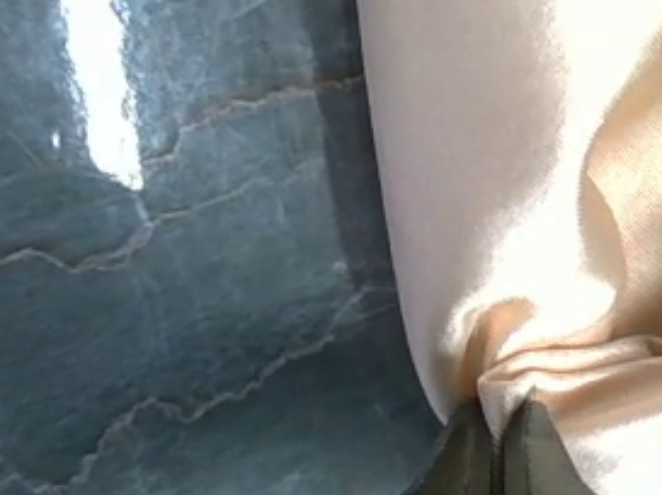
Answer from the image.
- Any idea how far the spot at pixel (549, 476) is from the spot at pixel (372, 66) in centimetres? Answer in JSON.
- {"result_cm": 5.5}
- Can you measure the spot at pixel (289, 425) to the spot at pixel (408, 129) in centimetres? Answer in JSON.
- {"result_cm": 4.5}
- how far away is the spot at pixel (372, 66) from the camera in this shot
In centimetres, please. Answer in JSON.
- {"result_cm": 12.3}
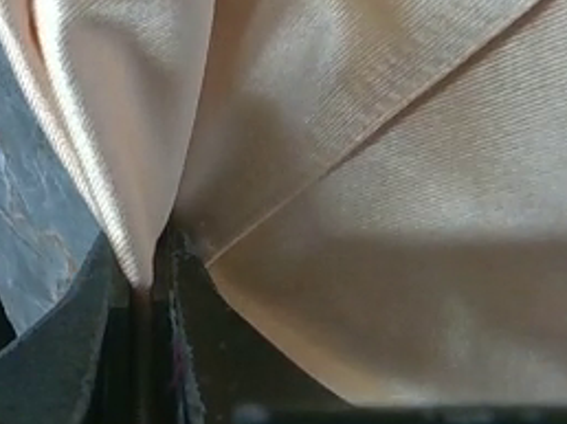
- Any idea how far the spot at pixel (390, 212) is from the spot at pixel (205, 277) in centimetres? Answer in JSON.
- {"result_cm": 3.4}
- Can you measure the spot at pixel (524, 73) to the spot at pixel (148, 284) in centimetres? Answer in JSON.
- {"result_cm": 5.7}
- how far away is the spot at pixel (524, 73) from the camera in this shot
In centimetres, please. Answer in JSON.
- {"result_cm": 11.6}
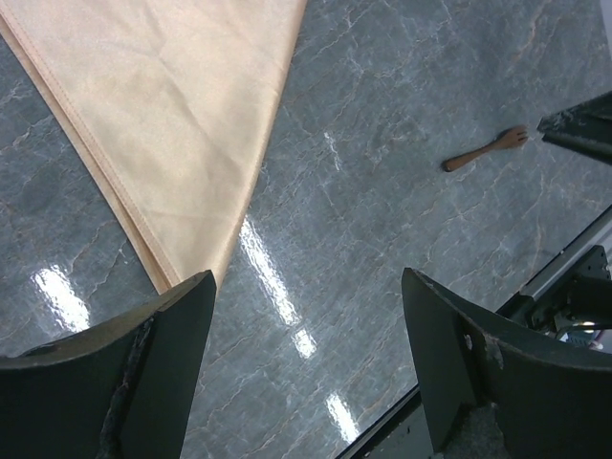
- Any idea how far the spot at pixel (338, 296) is from the spot at pixel (193, 66) in centimetres? Answer in JSON.
- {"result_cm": 23.5}
- Can you measure the spot at pixel (376, 249) to the spot at pixel (363, 130) in centimetres? Answer in JSON.
- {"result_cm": 11.8}
- how far away is the spot at pixel (221, 209) from the camera in this shot
In centimetres, please. Answer in JSON.
- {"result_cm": 30.5}
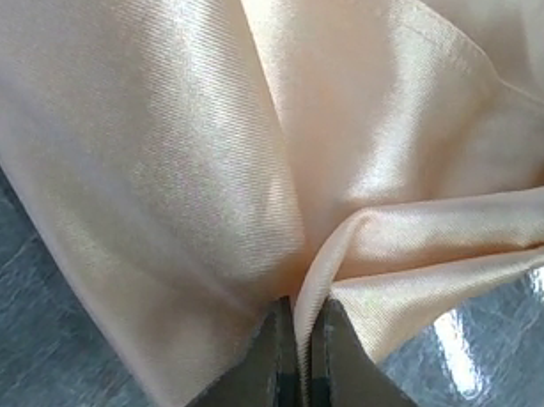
- Any idea how far the spot at pixel (174, 333) is from the spot at pixel (170, 32) in centimetres? Answer in JSON.
- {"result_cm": 6.3}
- Can you measure the spot at pixel (41, 232) to the spot at pixel (36, 384) in centimetres? Answer in JSON.
- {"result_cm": 3.3}
- how far away is the spot at pixel (174, 333) from the camera in this shot
In centimetres, please. Answer in JSON.
- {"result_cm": 15.0}
